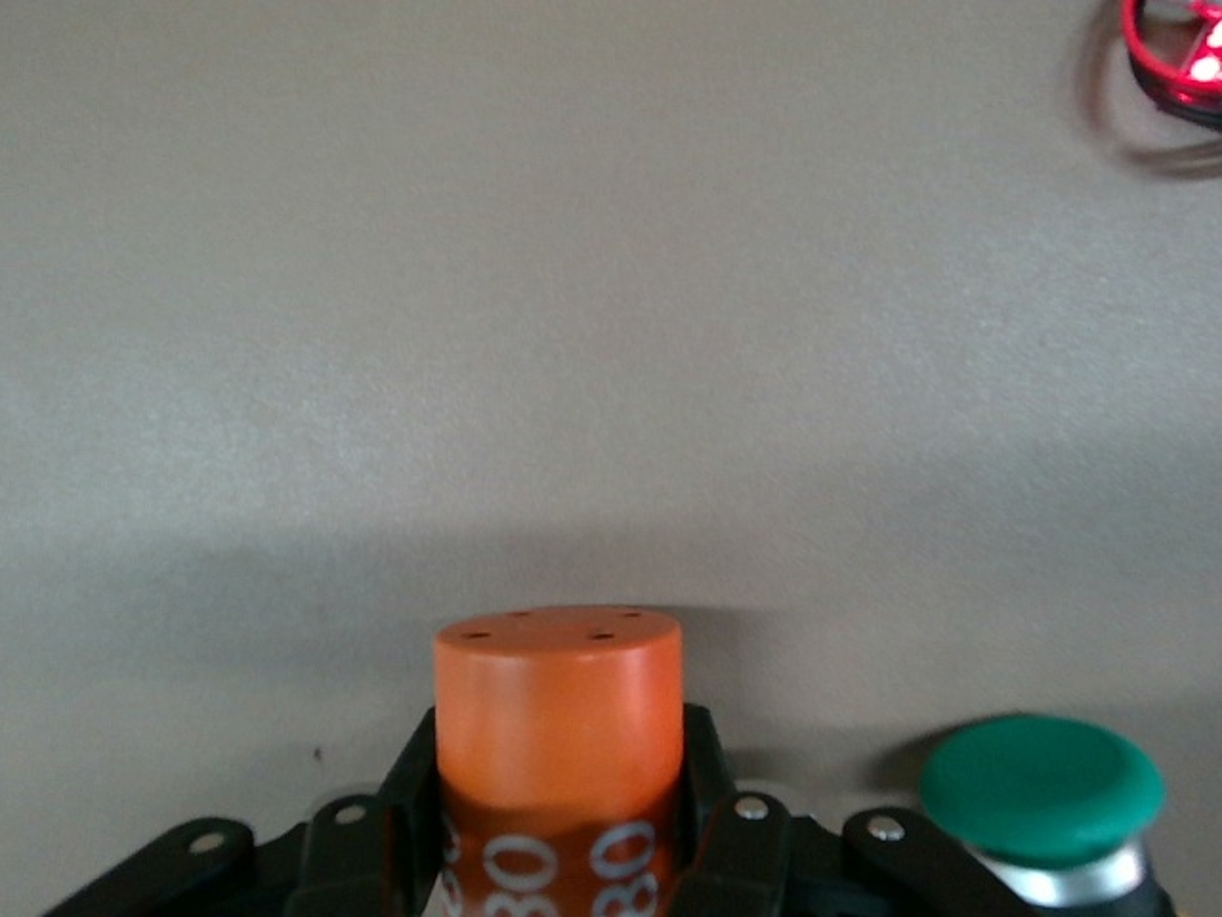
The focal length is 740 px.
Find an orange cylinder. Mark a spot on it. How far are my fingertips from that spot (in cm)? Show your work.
Where the fingertips would meet: pixel (570, 746), depth ≈ 16.4 cm
Orange cylinder: pixel (558, 698), depth ≈ 11.1 cm
Forward = object depth − fingertip depth = 11.1 − 16.4 = -5.3 cm
Right of the fingertips ≈ 0.2 cm
Down from the fingertips ≈ -2.8 cm
Straight-line distance = √(forward² + right² + down²) = √((-5.3)² + 0.2² + (-2.8)²) = 6.0 cm
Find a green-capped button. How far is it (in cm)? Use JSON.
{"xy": [1041, 791], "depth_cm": 12.9}
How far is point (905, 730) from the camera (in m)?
0.151
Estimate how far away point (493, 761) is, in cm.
11.3
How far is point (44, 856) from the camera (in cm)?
17.1
